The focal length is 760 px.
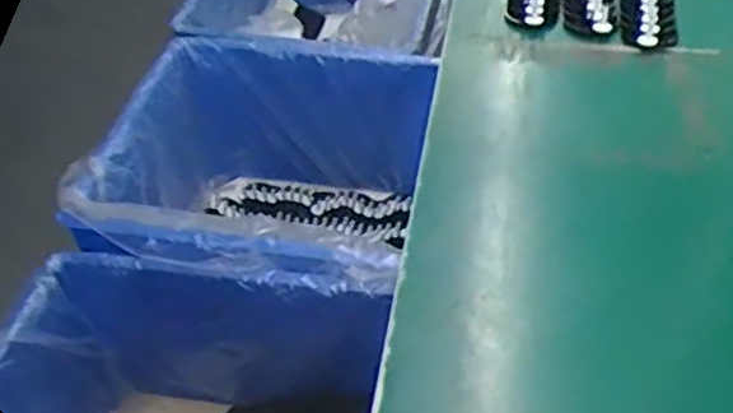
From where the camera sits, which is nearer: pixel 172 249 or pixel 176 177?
pixel 172 249

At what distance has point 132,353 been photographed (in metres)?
0.97

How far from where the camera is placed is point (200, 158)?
119.5 cm

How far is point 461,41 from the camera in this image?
2.715 feet

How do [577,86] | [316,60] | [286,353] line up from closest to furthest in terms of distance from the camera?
1. [577,86]
2. [286,353]
3. [316,60]

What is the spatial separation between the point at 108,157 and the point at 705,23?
723 mm

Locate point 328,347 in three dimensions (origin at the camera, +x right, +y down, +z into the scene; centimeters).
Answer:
(-4.5, 16.8, 90.6)

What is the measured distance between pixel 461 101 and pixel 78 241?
0.47 m

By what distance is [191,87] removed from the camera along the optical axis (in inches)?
42.96

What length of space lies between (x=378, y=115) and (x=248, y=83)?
0.696 feet

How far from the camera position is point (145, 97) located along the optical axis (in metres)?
1.04

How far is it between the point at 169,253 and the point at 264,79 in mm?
360

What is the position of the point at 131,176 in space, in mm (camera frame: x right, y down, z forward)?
(-307, -39, 988)

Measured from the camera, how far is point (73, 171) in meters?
0.94

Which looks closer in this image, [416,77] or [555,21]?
[555,21]

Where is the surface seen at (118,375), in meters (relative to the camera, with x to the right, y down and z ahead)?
(-0.312, 0.212, 0.954)

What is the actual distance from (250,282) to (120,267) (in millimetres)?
152

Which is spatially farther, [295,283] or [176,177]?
[176,177]

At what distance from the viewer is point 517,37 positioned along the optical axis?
850mm

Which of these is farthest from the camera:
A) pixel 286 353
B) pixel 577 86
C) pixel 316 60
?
pixel 316 60

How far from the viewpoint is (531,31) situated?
2.817 ft

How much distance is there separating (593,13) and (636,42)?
5.9 centimetres

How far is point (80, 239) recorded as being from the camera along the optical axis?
88.5 centimetres
